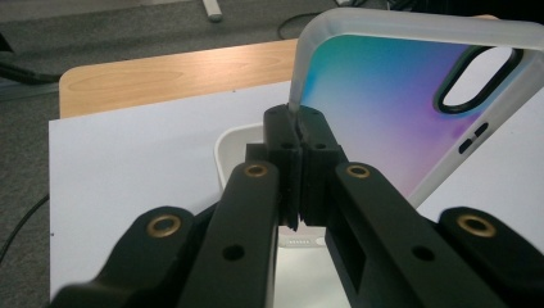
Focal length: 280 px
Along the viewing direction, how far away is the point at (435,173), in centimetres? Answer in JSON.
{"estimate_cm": 17.9}

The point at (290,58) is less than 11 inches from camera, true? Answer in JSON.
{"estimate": false}

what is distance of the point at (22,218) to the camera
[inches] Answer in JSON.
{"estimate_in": 33.4}

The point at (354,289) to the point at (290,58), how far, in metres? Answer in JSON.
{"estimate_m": 0.397}

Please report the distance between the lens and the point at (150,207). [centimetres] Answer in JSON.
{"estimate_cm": 26.3}

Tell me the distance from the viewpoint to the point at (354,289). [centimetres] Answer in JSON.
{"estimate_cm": 7.0}

